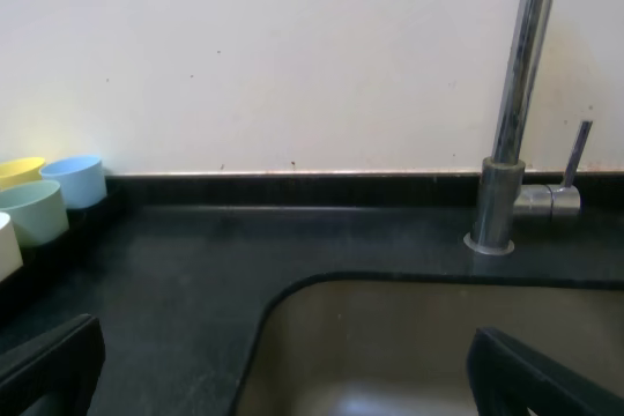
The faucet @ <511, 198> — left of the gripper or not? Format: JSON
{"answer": false}
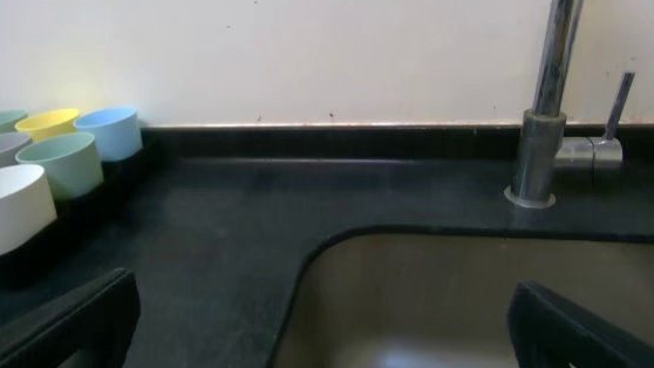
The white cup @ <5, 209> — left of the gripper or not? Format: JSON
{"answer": true}
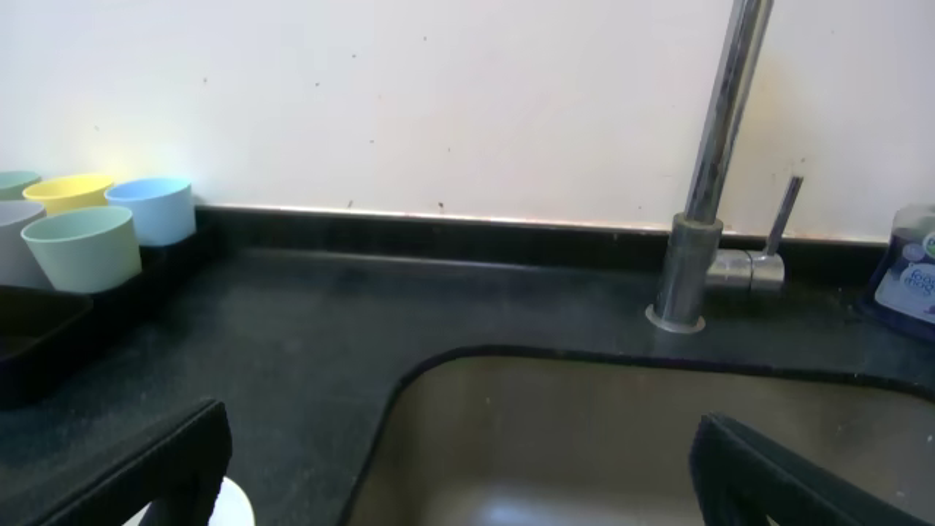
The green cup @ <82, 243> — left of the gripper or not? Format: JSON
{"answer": true}
